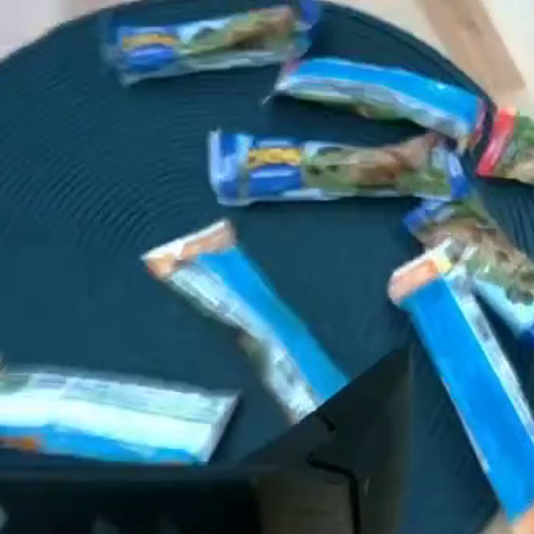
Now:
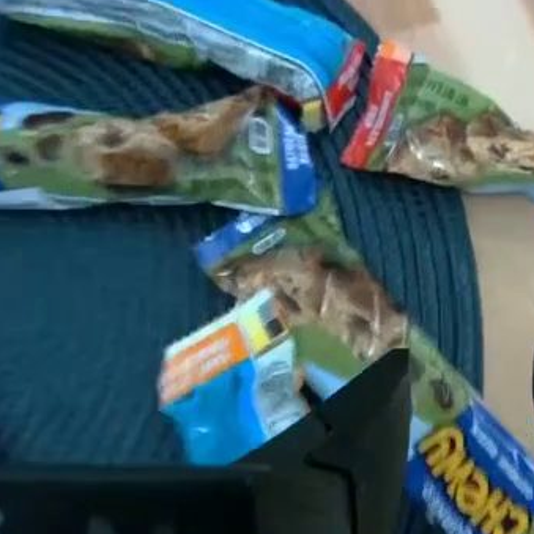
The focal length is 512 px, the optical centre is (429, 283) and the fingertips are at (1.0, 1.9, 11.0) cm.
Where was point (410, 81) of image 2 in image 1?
[517, 126]
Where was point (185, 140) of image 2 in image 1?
[403, 160]
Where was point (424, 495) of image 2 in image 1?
out of view
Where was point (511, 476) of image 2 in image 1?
out of view
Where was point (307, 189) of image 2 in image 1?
[464, 187]
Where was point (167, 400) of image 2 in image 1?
[398, 297]
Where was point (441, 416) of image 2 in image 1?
out of view
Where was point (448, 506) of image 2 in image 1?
out of view
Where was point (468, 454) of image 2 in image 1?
out of view
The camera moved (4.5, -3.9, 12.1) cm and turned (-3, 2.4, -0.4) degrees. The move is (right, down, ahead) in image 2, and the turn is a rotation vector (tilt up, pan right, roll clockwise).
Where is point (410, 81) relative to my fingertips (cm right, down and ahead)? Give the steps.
In image 1: (517, 126)
Lens distortion: small
Corrected for the turn = (517, 126) rotated by (3, -2.4, 0.4) degrees = (498, 98)
Shift in x = 498 − 410 = 88 px
Pixels from centre = 498 − 429 = 69 px
Depth = (focal length × move right − pixels from centre × move ahead) / shift = (512 × 4.5 − 69 × 12.1) / 88 = (2304 − 834.9) / 88 = 1469.1 / 88 = 16.7 cm
Right of the camera = (x − centre x) × depth / focal length = (410 − 429) × 16.7 / 512 = -0.6 cm
Down from the camera = (y − centre y) × depth / focal length = (81 − 283) × 16.7 / 512 = -6.6 cm
Offset = (right, down, depth) − fingertips = (-0.6, -6.6, 16.7) − (1.0, 1.9, 11.0) = (-1.6, -8.5, 5.7) cm
Is that point where the fingertips would close? no
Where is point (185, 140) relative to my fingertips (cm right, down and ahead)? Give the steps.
In image 1: (403, 160)
Lens distortion: small
Corrected for the turn = (403, 160) rotated by (3, -2.4, 0.4) degrees = (382, 131)
Shift in x = 382 − 185 = 197 px
Pixels from centre = 382 − 429 = -47 px
Depth = (focal length × move right − pixels from centre × move ahead) / shift = (512 × 4.5 − (-47) × 12.1) / 197 = (2304 − (-568.7)) / 197 = 2872.7 / 197 = 14.6 cm
Right of the camera = (x − centre x) × depth / focal length = (185 − 429) × 14.6 / 512 = -7.0 cm
Down from the camera = (y − centre y) × depth / focal length = (140 − 283) × 14.6 / 512 = -4.1 cm
Offset = (right, down, depth) − fingertips = (-7.0, -4.1, 14.6) − (1.0, 1.9, 11.0) = (-8.0, -6.0, 3.6) cm
Is that point where the fingertips would close? no
